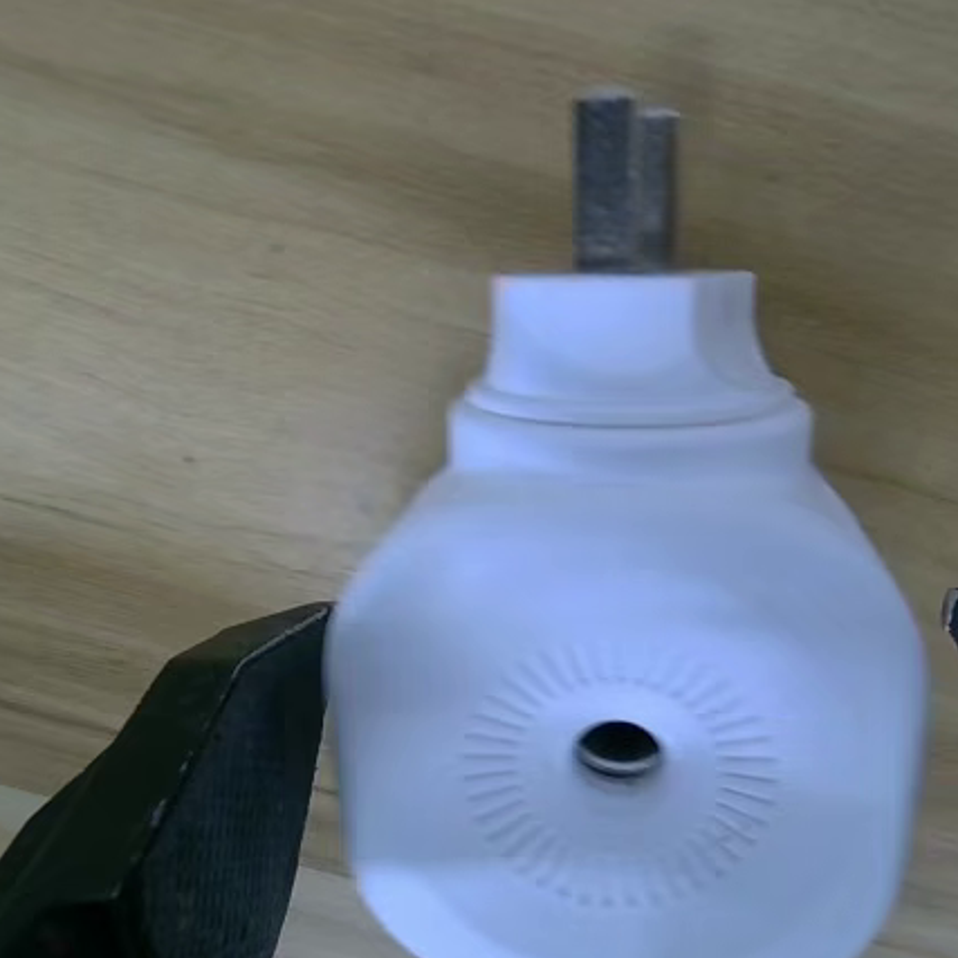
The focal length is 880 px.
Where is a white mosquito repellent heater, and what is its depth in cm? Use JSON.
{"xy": [629, 674], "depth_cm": 8.2}
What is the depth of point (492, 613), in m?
0.08
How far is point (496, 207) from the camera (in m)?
0.11
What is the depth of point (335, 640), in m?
0.09
